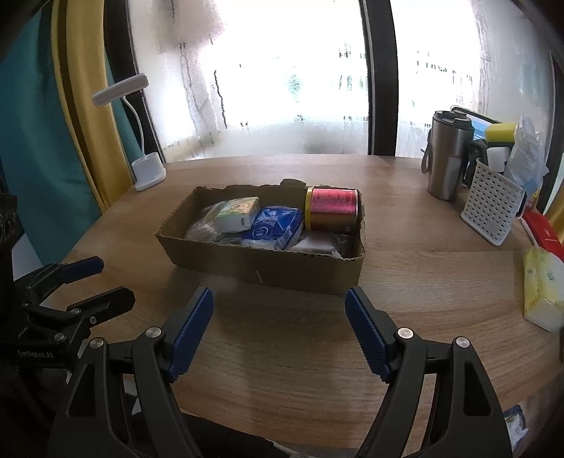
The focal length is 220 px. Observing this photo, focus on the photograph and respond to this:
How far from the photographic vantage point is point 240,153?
0.681 m

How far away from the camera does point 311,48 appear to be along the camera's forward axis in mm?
419

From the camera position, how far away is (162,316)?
241 millimetres

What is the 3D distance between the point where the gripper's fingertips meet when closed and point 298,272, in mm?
96

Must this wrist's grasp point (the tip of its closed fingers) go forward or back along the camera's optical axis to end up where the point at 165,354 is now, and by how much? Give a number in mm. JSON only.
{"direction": "back", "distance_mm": 64}

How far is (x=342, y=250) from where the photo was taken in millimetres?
248

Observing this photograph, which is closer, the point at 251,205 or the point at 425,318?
the point at 425,318

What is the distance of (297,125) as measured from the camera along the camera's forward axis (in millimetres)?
582

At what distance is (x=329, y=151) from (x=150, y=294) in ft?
1.927

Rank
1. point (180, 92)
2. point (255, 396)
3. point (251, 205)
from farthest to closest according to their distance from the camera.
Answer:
point (180, 92) → point (251, 205) → point (255, 396)

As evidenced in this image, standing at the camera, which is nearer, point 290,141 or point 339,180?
point 339,180

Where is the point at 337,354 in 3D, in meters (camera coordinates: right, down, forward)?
(0.058, 0.123, 0.188)

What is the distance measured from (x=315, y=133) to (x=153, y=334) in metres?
0.631

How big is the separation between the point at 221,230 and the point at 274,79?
481mm

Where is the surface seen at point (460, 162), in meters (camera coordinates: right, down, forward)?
(0.325, -0.122, 0.275)

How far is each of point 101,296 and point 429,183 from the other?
51.3cm

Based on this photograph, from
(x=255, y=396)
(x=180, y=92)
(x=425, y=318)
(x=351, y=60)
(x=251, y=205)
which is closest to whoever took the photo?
(x=255, y=396)

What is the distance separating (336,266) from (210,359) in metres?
0.165

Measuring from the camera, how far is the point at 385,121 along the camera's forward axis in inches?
18.53

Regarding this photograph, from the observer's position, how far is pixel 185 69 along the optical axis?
0.501 metres

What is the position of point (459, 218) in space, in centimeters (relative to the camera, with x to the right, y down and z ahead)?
(32.6, -2.2, 29.3)

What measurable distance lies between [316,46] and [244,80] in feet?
0.737

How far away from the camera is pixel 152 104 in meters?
0.600

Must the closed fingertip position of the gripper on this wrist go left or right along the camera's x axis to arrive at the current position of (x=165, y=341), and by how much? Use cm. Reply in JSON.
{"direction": "left", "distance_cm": 4.6}

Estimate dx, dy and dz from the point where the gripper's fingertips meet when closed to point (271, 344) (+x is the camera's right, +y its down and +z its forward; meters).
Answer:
(-0.009, 0.082, 0.077)

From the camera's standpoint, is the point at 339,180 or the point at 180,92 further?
the point at 180,92

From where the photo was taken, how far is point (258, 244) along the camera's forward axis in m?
0.247
